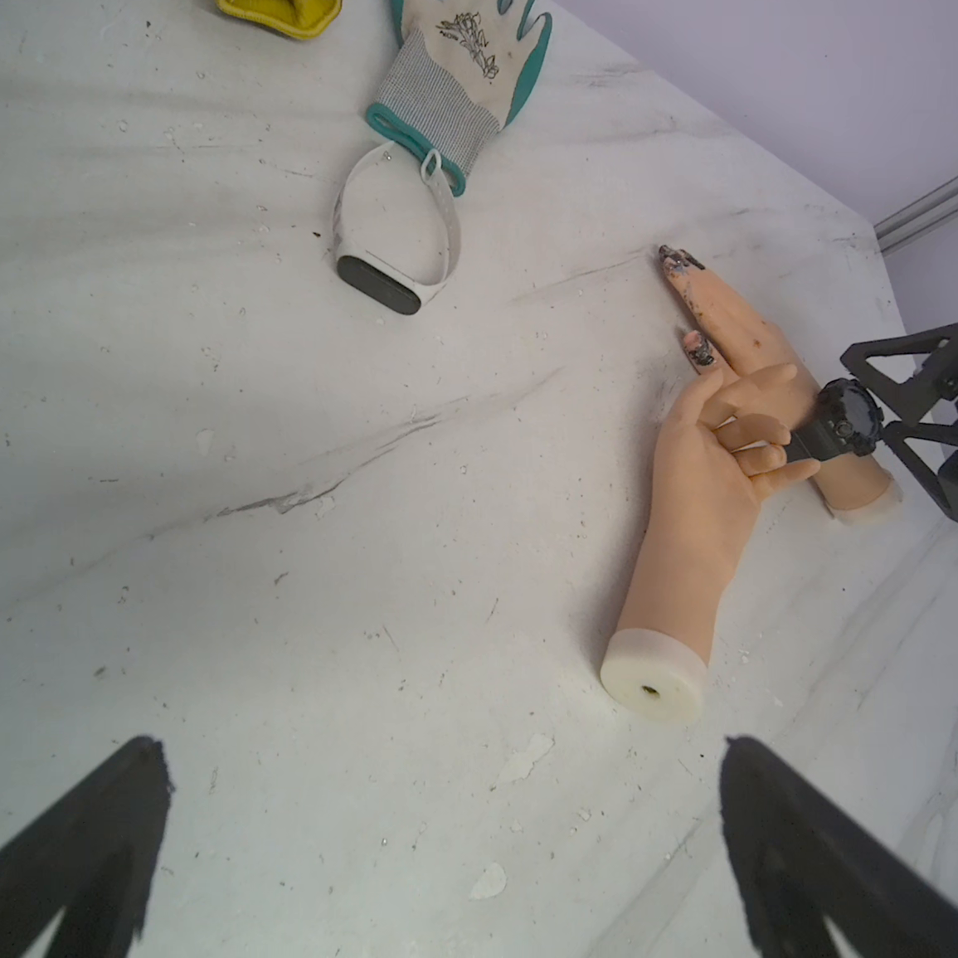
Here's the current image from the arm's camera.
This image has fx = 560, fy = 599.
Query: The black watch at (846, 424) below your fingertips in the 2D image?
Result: No.
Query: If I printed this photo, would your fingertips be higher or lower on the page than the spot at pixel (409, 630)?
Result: In the photo, the fingertips appear lower than the spot at pixel (409, 630).
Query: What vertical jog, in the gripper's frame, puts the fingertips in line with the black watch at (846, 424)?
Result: Shift 7.8 centimeters down.
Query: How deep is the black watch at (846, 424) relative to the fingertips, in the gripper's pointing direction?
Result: Around 31.0 centimeters to go.
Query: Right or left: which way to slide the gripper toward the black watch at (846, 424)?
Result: For the black watch at (846, 424), it's right.
